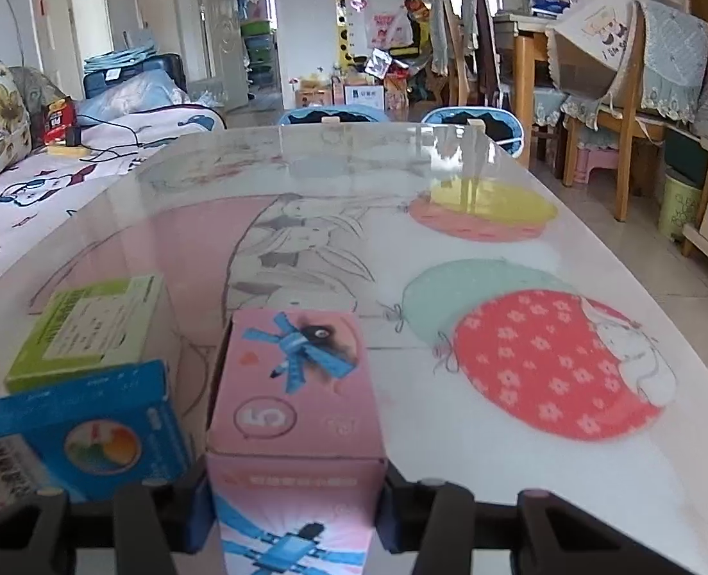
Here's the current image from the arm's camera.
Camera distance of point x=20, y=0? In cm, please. Estimated at 135 cm.
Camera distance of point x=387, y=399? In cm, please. Estimated at 22 cm.
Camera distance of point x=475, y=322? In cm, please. Estimated at 27 cm.
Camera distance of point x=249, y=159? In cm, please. Estimated at 61 cm.
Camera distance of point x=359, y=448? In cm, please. Estimated at 10 cm.
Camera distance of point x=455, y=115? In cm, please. Estimated at 89 cm.
